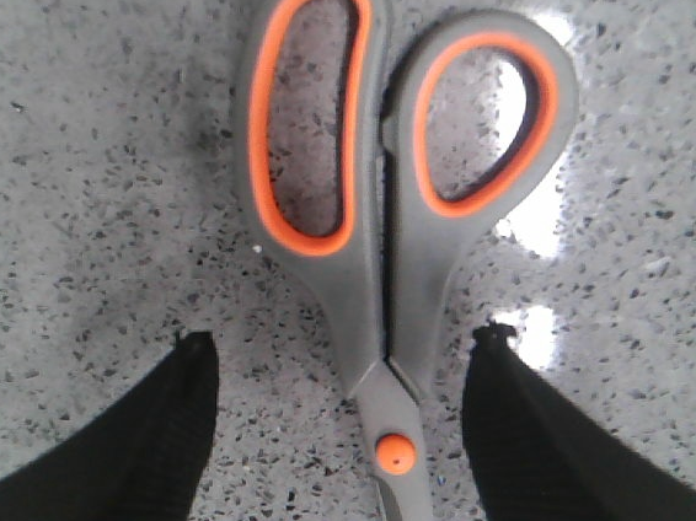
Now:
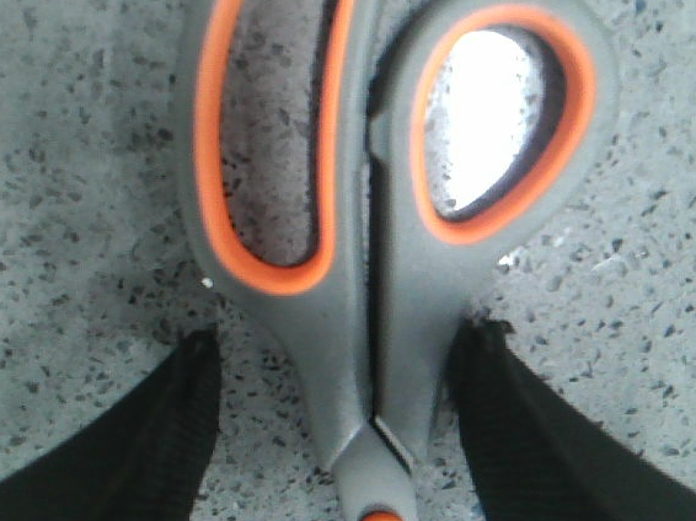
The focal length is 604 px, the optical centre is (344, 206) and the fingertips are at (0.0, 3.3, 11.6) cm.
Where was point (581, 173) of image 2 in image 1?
[550, 162]
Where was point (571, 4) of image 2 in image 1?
[537, 31]
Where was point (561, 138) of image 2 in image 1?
[534, 135]
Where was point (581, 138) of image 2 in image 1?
[547, 134]
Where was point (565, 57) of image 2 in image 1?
[534, 71]
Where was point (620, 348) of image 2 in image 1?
[592, 307]
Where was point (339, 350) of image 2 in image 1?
[359, 301]
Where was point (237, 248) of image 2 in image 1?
[281, 222]
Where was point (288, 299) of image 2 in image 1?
[319, 261]
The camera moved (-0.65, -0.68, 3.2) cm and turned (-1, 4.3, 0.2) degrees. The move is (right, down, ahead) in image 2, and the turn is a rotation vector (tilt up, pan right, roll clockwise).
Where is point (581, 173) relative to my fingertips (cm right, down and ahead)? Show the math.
Same point in image 1: (550, 162)
Lens distortion: small
Corrected for the turn = (550, 162) rotated by (1, -4.3, -0.2) degrees = (501, 152)
Parallax in x = 501 − 581 = -80 px
Pixels from centre = 501 − 344 = 157 px
Depth = (focal length × move right − pixels from centre × move ahead) / parallax = (604 × (-0.65) − 157 × 3.2) / (-80) = (-392.6 − 502.4) / (-80) = -895 / (-80) = 11.2 cm
Right of the camera = (x − centre x) × depth / focal length = (581 − 344) × 11.2 / 604 = 4.4 cm
Down from the camera = (y − centre y) × depth / focal length = (173 − 206) × 11.2 / 604 = -0.6 cm
Offset = (right, down, depth) − fingertips = (4.4, -0.6, 11.2) − (0.0, 3.3, 11.6) = (4.4, -3.9, -0.4) cm
Between the fingers? no
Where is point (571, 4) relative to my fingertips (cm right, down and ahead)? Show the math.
Same point in image 1: (537, 31)
Lens distortion: small
Corrected for the turn = (537, 31) rotated by (1, -4.3, -0.2) degrees = (488, 23)
Parallax in x = 488 − 571 = -83 px
Pixels from centre = 488 − 344 = 144 px
Depth = (focal length × move right − pixels from centre × move ahead) / parallax = (604 × (-0.65) − 144 × 3.2) / (-83) = (-392.6 − 460.8) / (-83) = -853.4 / (-83) = 10.3 cm
Right of the camera = (x − centre x) × depth / focal length = (571 − 344) × 10.3 / 604 = 3.9 cm
Down from the camera = (y − centre y) × depth / focal length = (4 − 206) × 10.3 / 604 = -3.4 cm
Offset = (right, down, depth) − fingertips = (3.9, -3.4, 10.3) − (0.0, 3.3, 11.6) = (3.9, -6.7, -1.3) cm
Between the fingers? no
